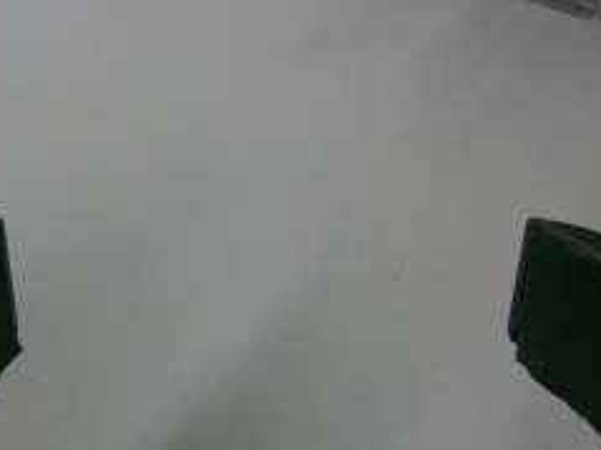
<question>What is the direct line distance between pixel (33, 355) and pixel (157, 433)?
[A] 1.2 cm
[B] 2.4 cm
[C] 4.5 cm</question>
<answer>C</answer>
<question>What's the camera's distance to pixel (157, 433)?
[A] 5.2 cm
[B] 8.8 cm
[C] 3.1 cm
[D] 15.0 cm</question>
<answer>D</answer>
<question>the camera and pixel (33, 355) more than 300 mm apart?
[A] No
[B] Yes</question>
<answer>A</answer>
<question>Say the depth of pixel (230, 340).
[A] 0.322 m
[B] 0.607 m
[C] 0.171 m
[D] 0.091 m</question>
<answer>C</answer>
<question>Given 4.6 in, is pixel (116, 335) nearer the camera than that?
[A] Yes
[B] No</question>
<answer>B</answer>
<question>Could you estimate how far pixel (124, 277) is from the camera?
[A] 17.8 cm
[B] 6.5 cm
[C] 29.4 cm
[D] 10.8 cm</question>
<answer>A</answer>
